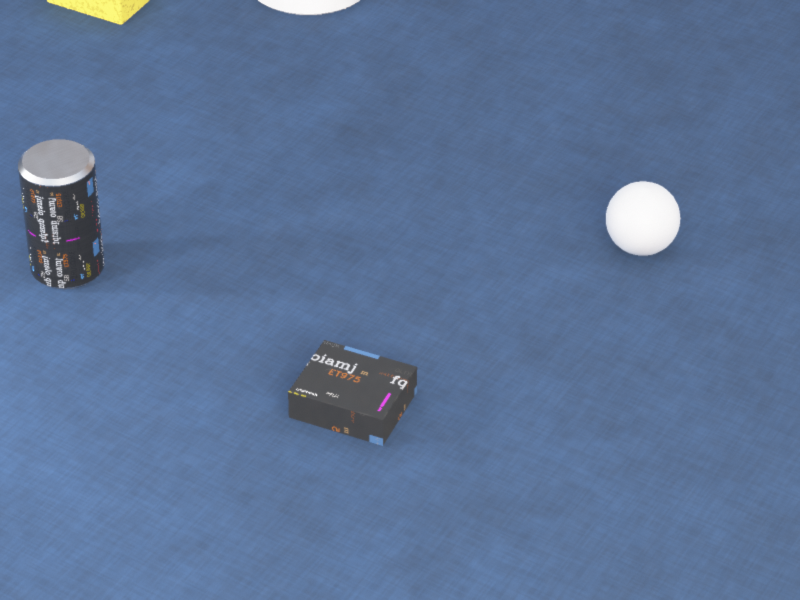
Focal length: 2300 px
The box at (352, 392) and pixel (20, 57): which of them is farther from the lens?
pixel (20, 57)
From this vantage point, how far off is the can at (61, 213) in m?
1.98 meters
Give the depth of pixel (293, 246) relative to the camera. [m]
2.09 meters
